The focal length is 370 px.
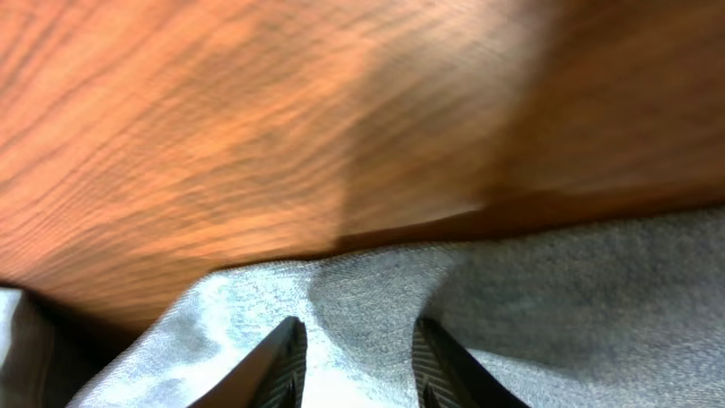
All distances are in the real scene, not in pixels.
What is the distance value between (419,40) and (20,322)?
9.96 inches

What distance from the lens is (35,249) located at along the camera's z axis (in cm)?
16.6

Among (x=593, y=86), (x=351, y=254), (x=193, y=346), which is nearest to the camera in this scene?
(x=593, y=86)

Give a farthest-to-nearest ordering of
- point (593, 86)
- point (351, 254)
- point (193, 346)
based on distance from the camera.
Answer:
point (193, 346) → point (351, 254) → point (593, 86)

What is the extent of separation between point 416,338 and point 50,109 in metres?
0.12

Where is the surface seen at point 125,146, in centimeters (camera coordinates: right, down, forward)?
(-6.6, -1.6, 10.3)

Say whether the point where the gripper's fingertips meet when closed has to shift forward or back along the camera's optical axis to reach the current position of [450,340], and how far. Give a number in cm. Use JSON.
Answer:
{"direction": "back", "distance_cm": 1.8}

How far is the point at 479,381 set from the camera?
0.06m

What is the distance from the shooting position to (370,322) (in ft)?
0.32

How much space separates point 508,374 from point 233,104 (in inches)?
3.51

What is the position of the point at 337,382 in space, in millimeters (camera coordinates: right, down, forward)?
(-7, 59, 119)

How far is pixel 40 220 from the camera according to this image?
148 mm

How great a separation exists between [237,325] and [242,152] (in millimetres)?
68

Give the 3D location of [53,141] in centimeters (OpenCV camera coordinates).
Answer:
(-9.5, -1.9, 11.4)

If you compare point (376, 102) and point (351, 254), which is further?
point (351, 254)

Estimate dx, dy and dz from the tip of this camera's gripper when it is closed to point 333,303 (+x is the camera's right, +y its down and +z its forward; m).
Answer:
(-0.007, -0.007, 0.005)

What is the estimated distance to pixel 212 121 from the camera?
86mm

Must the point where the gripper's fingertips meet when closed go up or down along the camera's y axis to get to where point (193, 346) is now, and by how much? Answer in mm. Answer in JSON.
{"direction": "down", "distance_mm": 21}

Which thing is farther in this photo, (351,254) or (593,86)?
(351,254)

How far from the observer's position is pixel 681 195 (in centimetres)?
5.9

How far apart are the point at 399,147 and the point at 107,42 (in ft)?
0.24

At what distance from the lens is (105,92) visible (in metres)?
0.09

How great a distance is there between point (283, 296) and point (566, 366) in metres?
0.07

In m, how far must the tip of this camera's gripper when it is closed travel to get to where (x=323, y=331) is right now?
0.02

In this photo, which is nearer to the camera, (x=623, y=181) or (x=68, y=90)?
(x=623, y=181)

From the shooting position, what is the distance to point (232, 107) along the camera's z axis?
0.268 ft

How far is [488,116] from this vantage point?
6.3cm
